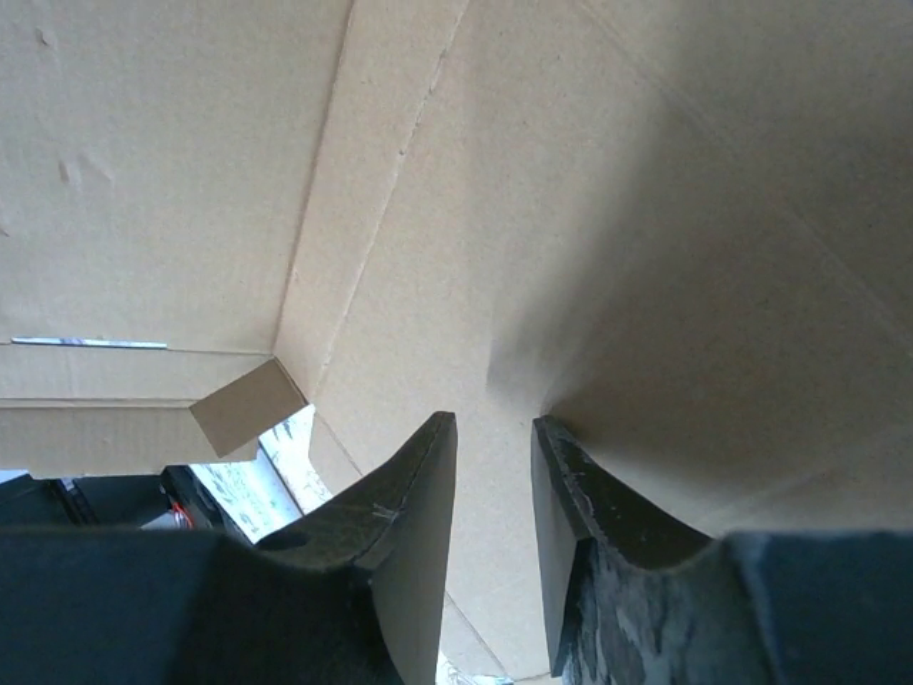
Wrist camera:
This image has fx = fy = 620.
the cardboard near <698, 224> L/R: right
